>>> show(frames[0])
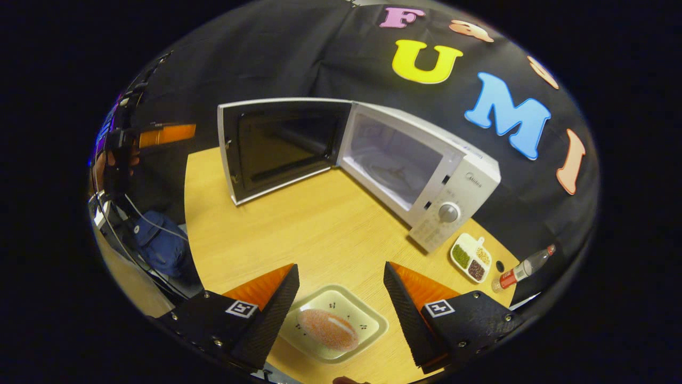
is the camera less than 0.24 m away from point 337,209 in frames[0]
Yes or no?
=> No.
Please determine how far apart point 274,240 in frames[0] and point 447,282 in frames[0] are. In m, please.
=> Around 0.380 m.
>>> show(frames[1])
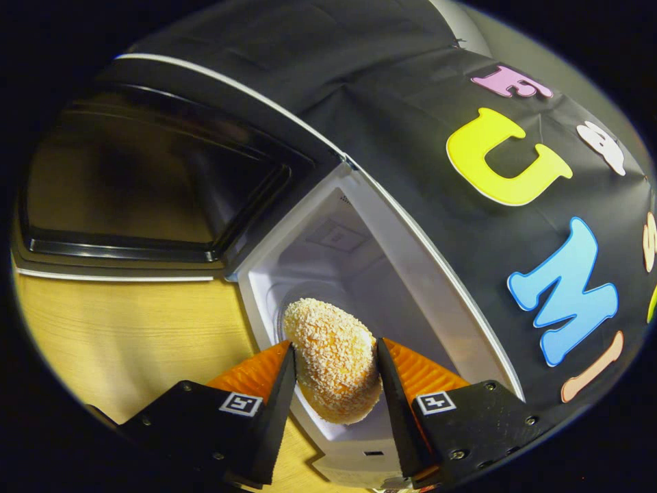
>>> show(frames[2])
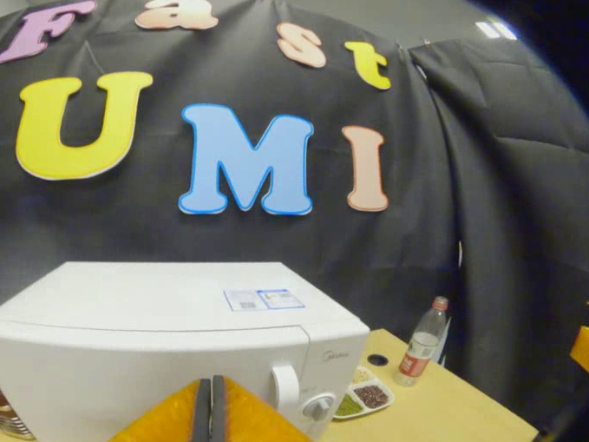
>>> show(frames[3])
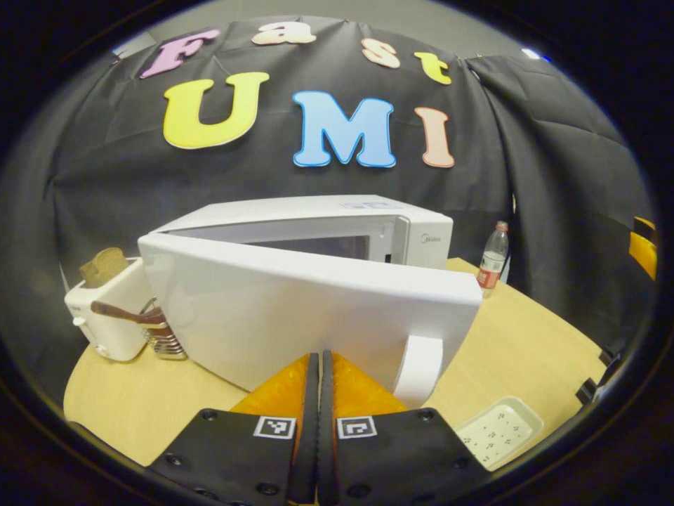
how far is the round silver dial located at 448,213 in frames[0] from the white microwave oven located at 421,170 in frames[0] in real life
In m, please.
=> Around 0.132 m.
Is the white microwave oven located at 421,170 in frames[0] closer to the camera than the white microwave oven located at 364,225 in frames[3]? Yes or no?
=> No.
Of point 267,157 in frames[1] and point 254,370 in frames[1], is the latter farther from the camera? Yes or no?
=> No.
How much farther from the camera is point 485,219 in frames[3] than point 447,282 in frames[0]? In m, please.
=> 0.552 m.
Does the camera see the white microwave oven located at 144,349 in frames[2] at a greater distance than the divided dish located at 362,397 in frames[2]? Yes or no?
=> No.
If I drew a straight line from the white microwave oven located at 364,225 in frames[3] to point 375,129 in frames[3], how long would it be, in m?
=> Around 0.589 m.
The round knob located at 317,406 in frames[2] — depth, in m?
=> Around 0.255 m.
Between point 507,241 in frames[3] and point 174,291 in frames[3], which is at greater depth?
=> Point 507,241 in frames[3].
